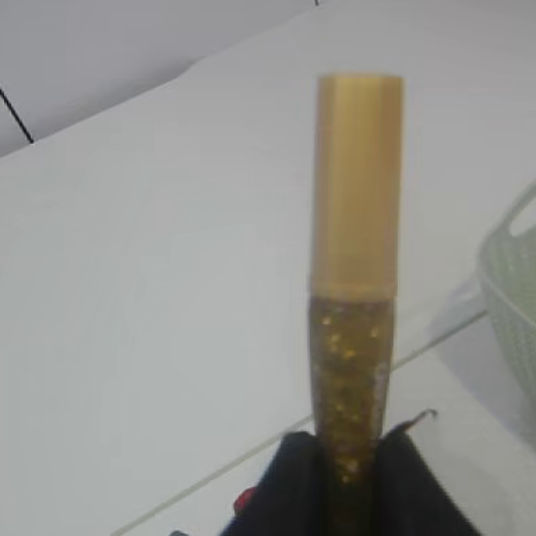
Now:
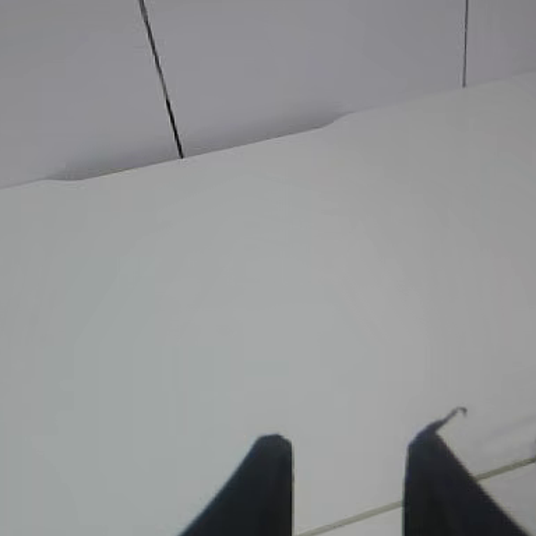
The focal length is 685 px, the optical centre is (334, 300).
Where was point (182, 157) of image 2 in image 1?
[30, 142]
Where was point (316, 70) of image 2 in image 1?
[151, 17]
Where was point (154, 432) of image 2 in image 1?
[18, 427]
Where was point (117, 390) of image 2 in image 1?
out of view
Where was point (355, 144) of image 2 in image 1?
[211, 85]
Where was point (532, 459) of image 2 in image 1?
[430, 344]
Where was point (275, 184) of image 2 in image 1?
[131, 145]
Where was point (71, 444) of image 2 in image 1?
out of view
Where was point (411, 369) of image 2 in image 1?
[292, 289]
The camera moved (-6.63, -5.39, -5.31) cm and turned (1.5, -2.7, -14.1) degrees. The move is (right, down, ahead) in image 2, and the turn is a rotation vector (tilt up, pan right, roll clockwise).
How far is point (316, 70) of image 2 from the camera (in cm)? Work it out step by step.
Same point in image 1: (151, 17)
Lens distortion: small
Without the rotation = (151, 17) rotated by (-1.5, 2.7, 14.1) degrees = (257, 9)
Shift in y = 9 - 70 = -61 px
Pixels from centre = 9 - 300 = -291 px
Depth = (focal length * move down - pixels from centre * move ahead) / shift = (685 * (-5.39) - (-291) * (-5.31)) / (-61) = (-3692.15 - 1545.21) / (-61) = -5237.36 / (-61) = 85.9 cm
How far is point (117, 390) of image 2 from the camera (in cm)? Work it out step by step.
Same point in image 1: out of view, so can't triangulate
Depth: about 55.5 cm
